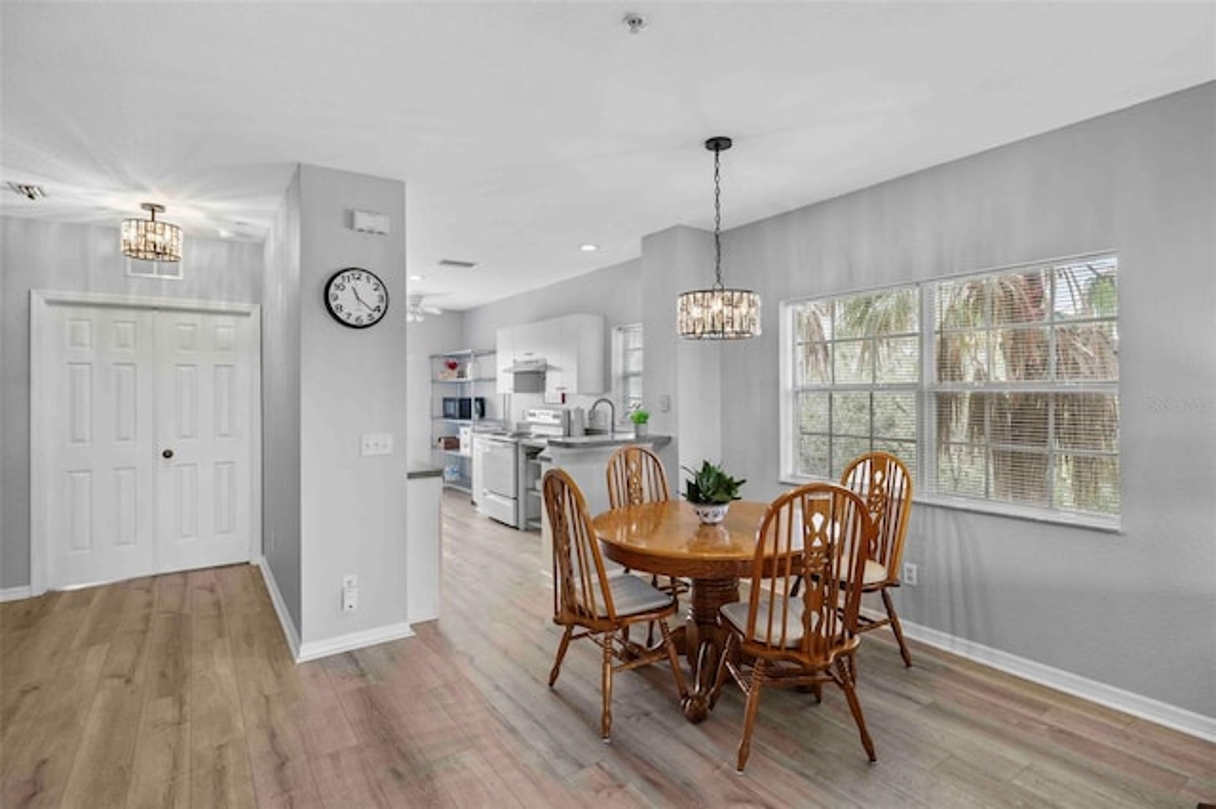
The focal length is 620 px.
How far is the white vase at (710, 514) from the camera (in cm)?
285.3
